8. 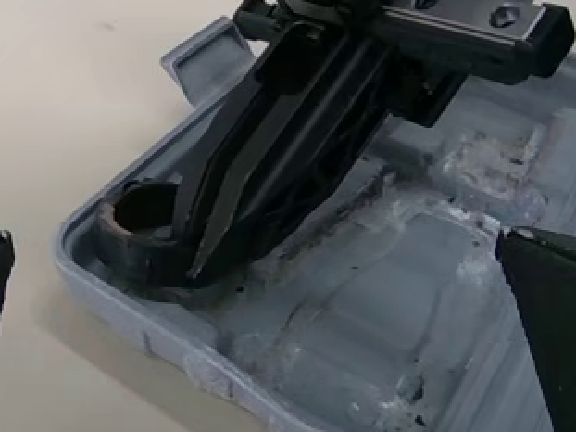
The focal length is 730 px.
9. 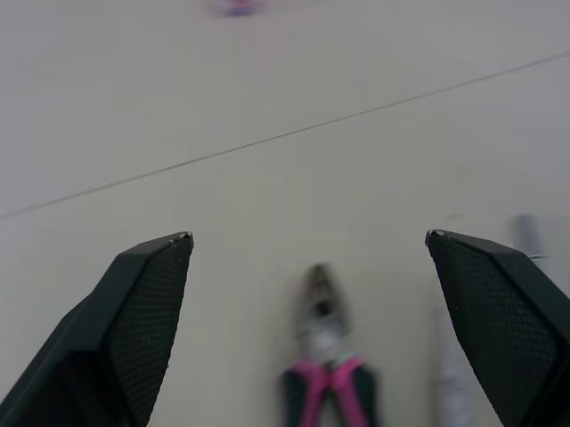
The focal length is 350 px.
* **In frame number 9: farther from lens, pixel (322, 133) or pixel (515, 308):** pixel (322, 133)
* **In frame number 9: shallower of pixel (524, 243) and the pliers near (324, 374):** the pliers near (324, 374)
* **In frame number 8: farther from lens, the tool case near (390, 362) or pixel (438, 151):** pixel (438, 151)
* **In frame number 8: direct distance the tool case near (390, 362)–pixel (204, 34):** 5.0 inches
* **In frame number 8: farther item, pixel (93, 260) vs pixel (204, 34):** pixel (204, 34)
